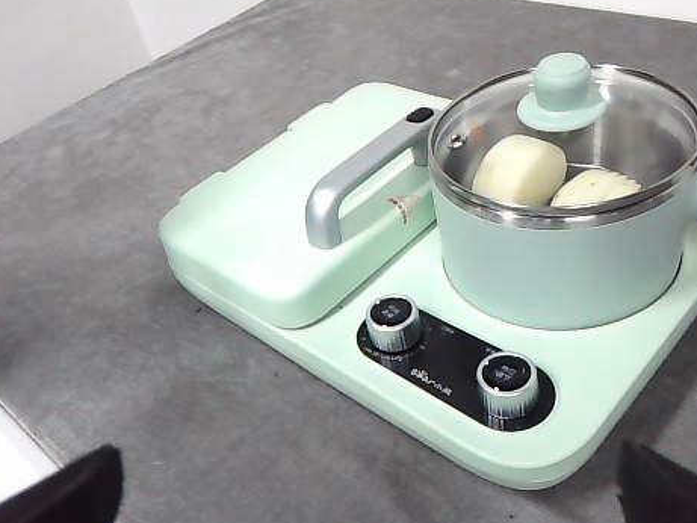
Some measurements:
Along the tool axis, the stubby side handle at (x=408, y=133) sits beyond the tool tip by 37.9 cm.
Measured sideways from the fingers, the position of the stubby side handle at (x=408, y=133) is 2.8 cm right.
